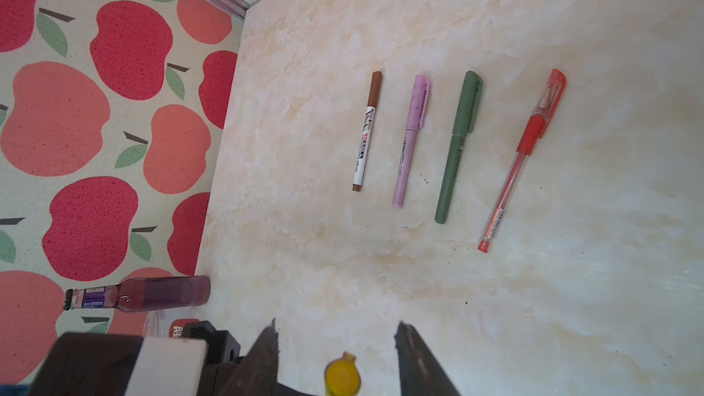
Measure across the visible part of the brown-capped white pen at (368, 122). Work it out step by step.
True size ≈ 14.3 cm
Edge pixels: (355, 191), (378, 71)
Size in pixels = √((378 - 355)² + (191 - 71)²) = 122 px
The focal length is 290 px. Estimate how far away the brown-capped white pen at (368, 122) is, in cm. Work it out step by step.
Depth = focal length · true size / size in pixels = 290 · 14.3 / 122 = 34.0 cm
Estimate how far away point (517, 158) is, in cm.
24.7
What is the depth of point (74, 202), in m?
0.539
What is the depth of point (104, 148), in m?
0.569
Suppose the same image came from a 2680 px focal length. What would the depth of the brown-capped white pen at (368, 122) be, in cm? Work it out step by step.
Depth = focal length · true size / size in pixels = 2680 · 14.3 / 122 = 314.1 cm
